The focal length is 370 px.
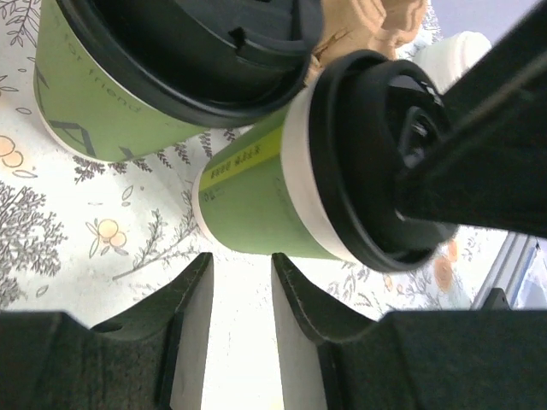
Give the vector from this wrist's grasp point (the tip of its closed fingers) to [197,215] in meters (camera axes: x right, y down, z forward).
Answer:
(-0.032, -0.014, 0.063)

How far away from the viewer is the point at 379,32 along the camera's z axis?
275 mm

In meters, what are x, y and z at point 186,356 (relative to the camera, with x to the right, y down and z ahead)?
(-0.021, 0.036, 0.085)

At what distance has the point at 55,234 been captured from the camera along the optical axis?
0.539 ft

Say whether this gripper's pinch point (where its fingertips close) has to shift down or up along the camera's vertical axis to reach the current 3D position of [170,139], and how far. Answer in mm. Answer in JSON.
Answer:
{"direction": "up", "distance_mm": 45}

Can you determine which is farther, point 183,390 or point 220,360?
point 220,360

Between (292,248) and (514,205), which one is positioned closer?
(514,205)

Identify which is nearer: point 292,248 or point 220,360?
point 292,248

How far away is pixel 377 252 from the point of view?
0.413ft

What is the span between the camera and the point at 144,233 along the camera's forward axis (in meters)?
0.193

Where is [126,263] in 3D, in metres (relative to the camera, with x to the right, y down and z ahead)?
(-0.076, 0.030, 0.184)

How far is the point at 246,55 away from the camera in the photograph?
9.0 cm

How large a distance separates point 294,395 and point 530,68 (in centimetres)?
9.2

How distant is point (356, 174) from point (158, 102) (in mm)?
64

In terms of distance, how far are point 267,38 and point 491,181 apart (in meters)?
0.068

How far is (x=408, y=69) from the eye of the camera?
140 millimetres

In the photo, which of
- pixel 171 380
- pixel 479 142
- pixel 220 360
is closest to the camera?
pixel 171 380

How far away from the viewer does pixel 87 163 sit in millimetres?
179

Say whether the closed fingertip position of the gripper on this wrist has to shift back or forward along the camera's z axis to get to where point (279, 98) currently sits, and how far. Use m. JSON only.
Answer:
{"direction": "back", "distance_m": 0.033}

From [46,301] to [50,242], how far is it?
0.027 metres

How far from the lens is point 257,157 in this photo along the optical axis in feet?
0.507

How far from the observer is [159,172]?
0.672 ft

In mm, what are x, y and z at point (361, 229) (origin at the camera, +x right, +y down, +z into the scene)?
(29, 8, 122)

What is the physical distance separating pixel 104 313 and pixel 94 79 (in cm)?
11.8

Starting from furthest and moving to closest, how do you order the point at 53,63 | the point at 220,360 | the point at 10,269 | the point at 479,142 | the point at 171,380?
the point at 220,360 > the point at 10,269 > the point at 53,63 > the point at 479,142 > the point at 171,380

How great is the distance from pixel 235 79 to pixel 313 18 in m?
0.036

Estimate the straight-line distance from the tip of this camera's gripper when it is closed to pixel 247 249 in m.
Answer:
0.049
